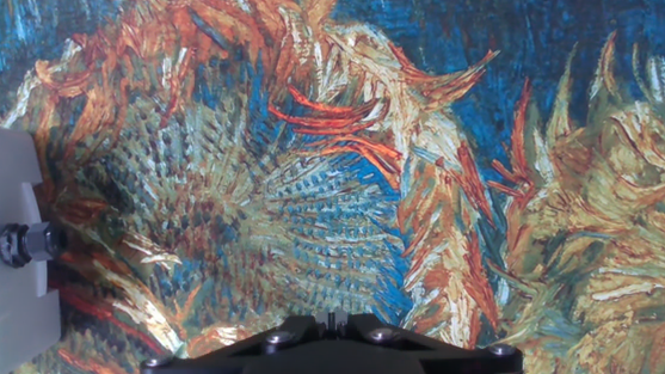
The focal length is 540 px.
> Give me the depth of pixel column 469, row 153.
16.7 inches
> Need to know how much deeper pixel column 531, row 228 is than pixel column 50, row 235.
2.5 inches
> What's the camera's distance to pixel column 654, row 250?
16.7 inches
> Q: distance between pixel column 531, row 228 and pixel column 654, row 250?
3.9 inches
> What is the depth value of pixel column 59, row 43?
17.0 inches
